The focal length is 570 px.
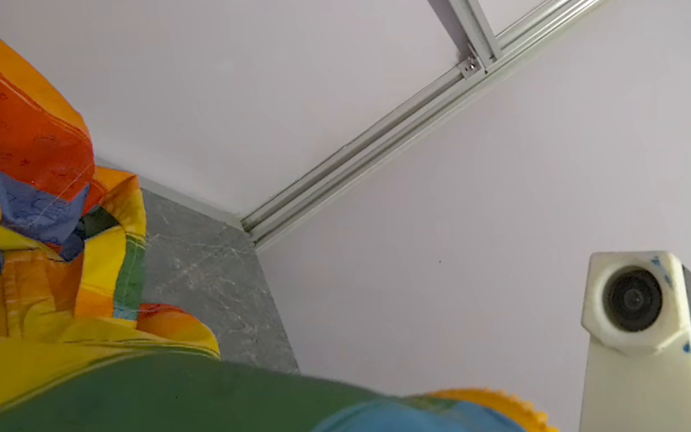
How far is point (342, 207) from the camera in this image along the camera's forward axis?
2.718 ft

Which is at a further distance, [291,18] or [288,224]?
[288,224]

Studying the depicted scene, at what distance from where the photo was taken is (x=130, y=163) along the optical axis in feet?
2.372

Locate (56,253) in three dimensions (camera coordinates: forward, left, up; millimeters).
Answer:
(480, 187, -23)

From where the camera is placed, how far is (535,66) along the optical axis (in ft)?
2.464

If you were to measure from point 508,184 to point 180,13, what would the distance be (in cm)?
40.2

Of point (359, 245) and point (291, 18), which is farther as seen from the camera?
point (359, 245)

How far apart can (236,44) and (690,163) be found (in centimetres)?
53.5

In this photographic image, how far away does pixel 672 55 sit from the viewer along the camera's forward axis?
663mm

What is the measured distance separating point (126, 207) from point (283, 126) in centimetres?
27.0

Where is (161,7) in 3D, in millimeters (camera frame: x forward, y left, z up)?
(590, 155, 179)

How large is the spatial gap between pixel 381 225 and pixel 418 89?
18.4 cm

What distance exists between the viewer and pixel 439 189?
769 mm

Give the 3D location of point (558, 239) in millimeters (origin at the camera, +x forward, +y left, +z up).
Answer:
(677, -266, -28)

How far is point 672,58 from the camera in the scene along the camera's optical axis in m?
0.661

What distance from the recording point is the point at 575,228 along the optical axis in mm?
670

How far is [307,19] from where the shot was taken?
65.0cm

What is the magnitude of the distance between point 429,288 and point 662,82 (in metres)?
0.398

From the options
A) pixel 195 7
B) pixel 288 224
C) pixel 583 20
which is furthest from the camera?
pixel 288 224

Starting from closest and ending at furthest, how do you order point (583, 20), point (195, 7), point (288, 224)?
point (195, 7)
point (583, 20)
point (288, 224)

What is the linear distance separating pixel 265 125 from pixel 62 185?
0.979ft

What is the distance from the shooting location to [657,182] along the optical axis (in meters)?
0.633
